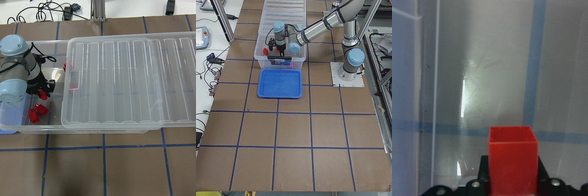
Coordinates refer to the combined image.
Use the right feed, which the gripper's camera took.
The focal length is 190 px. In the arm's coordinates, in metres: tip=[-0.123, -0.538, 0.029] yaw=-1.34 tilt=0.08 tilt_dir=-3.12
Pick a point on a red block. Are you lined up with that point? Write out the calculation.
Red block: at (513, 159)
Going straight down, the gripper lands at: (509, 166)
Gap right in the image ≈ 0.000 m
Gap up in the image ≈ 0.024 m
Image right, in the arm's axes = (cos(yaw), sin(yaw)) = (cos(-1.34), sin(-1.34)) = (0.229, -0.973)
Image up, in the arm's axes = (-sin(yaw), cos(yaw)) = (0.973, 0.229)
Move = gap right × image right + gap up × image up = 0.000 × (0.229, -0.973) + 0.024 × (0.973, 0.229) = (0.023, 0.005) m
Goal = tip + move = (-0.123, -0.538) + (0.023, 0.005) = (-0.100, -0.533) m
Distance to move = √(0.023² + 0.005²) = 0.024 m
Lined up (within 0.02 m)? 0.024 ≥ 0.02, so no
